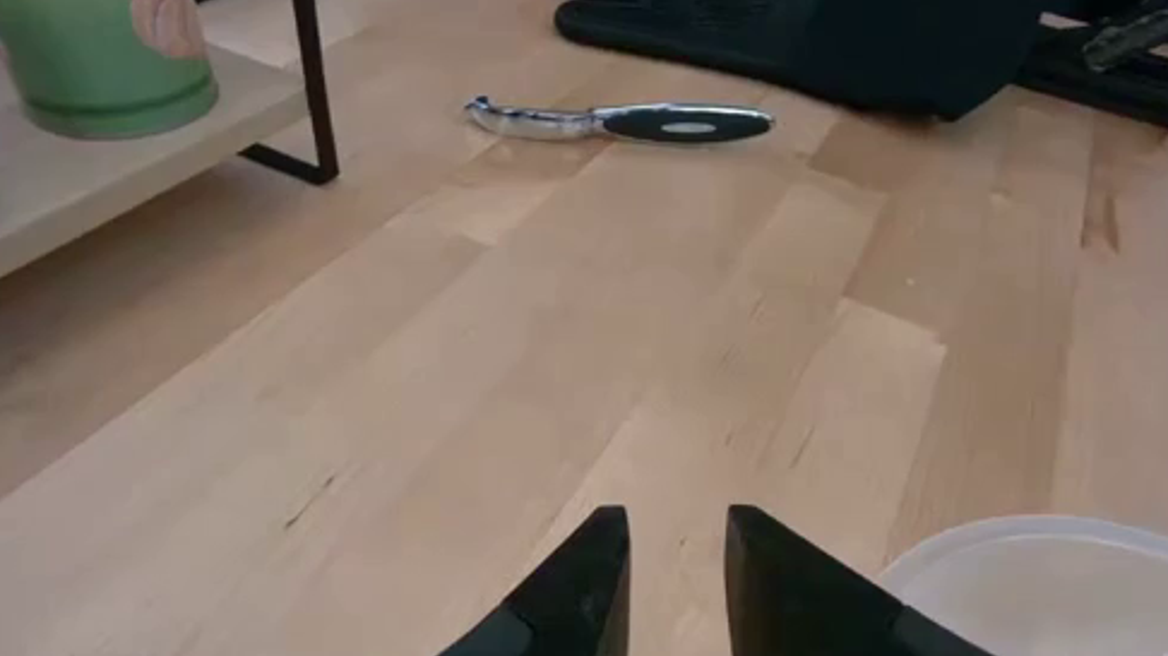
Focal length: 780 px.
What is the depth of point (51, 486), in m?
0.226
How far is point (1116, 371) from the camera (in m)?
0.318
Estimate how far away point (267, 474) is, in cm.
23.8
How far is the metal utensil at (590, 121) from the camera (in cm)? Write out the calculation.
Real span ≈ 15.9 cm
Opposite edges: (469, 117), (772, 127)
Span in the image = √((772 - 469)² + (127 - 117)²) = 303 px
Depth = focal length × real span / span in the image = 780 × 15.9 / 303 = 40.9 cm
